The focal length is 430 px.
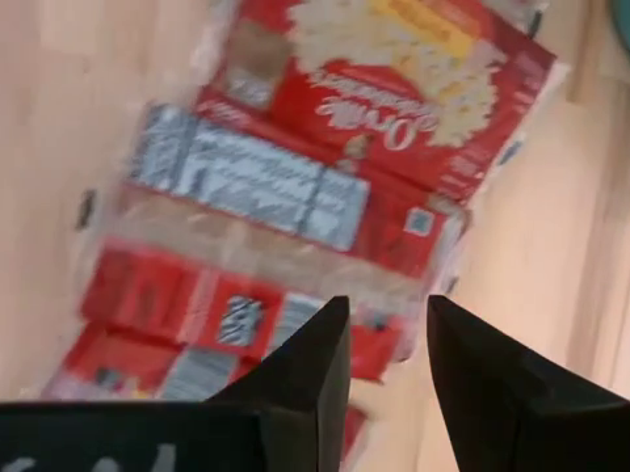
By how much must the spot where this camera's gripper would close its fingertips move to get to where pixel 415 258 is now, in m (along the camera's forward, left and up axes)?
(0.123, -0.035, 0.006)

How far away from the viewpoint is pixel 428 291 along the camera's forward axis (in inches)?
9.84

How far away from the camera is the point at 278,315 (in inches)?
8.35

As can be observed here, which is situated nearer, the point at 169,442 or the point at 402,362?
the point at 169,442

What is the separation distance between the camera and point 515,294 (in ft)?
0.920

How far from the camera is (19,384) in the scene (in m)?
0.213

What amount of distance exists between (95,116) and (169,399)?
0.141 metres

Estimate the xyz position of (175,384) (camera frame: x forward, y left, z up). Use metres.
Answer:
(0.217, 0.069, -0.074)

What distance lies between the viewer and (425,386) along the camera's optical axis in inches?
10.61

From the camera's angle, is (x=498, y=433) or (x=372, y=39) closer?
(x=498, y=433)

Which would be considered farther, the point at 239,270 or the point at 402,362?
the point at 402,362

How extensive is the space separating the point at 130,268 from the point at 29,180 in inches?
2.37

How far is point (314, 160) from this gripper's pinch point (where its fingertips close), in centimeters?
12.1

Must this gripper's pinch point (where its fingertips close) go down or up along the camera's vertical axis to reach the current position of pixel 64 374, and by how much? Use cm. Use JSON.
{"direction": "down", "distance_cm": 4.6}

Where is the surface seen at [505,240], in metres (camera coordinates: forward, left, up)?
(0.274, -0.128, -0.003)

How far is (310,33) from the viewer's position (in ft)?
0.669

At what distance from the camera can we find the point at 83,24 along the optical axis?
0.670ft

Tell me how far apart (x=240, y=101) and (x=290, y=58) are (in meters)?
0.032

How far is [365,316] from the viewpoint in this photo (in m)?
0.226

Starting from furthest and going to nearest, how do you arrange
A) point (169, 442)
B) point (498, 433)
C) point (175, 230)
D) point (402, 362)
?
point (402, 362) > point (175, 230) > point (498, 433) > point (169, 442)

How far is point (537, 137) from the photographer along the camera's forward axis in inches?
10.68

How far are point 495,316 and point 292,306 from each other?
0.150m

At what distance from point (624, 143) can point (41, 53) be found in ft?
1.180

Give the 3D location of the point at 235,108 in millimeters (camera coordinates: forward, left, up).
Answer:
(208, 38, 61)

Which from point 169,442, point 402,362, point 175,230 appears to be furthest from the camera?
point 402,362

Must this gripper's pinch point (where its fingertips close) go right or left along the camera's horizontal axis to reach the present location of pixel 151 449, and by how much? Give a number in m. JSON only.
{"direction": "left", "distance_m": 0.034}

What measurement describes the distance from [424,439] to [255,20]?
10.49 inches
